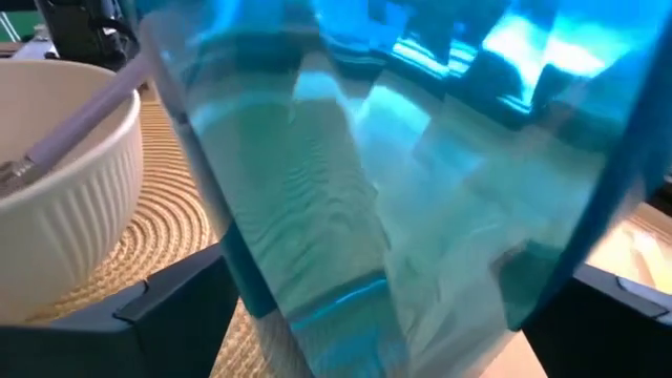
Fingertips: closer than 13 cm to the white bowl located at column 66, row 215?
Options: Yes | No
Yes
